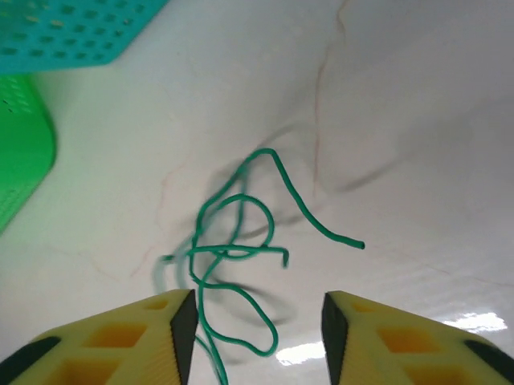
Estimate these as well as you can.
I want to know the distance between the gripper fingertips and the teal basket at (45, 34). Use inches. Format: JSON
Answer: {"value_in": 6.2}
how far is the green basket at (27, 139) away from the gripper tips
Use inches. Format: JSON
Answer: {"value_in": 9.1}
